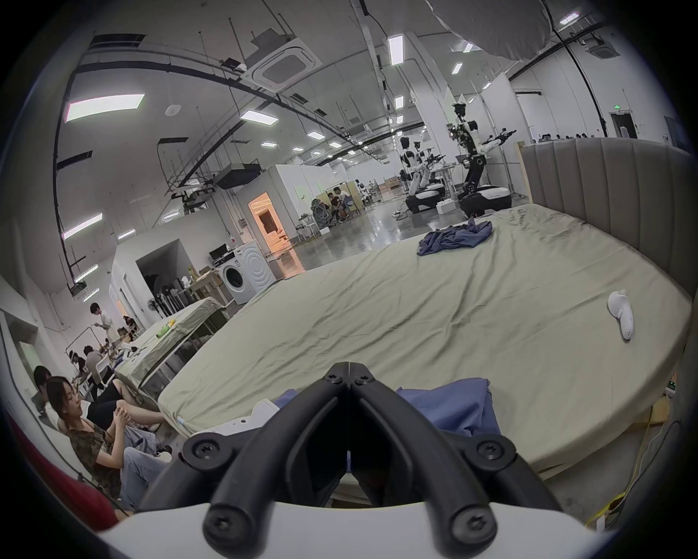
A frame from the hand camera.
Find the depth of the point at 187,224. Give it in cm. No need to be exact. 576
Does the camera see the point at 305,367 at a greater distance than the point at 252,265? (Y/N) N
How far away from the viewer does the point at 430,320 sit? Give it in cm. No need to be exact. 48
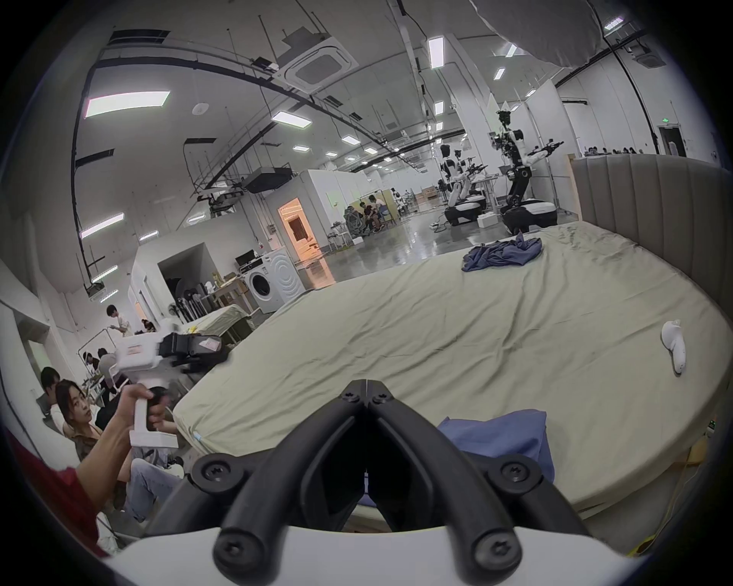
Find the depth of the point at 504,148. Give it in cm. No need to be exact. 185
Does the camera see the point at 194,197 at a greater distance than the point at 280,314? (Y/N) Y
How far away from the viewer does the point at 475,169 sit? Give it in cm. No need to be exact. 330
